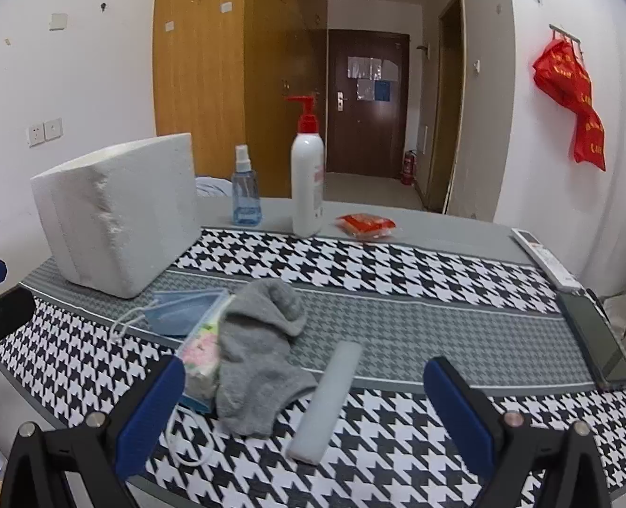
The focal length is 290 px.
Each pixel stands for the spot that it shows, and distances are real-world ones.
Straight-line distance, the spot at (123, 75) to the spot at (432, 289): 165 cm.
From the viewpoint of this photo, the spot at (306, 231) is 41 cm away.
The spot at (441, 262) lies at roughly 37 cm from the camera.
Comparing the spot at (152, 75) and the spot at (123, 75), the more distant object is the spot at (152, 75).
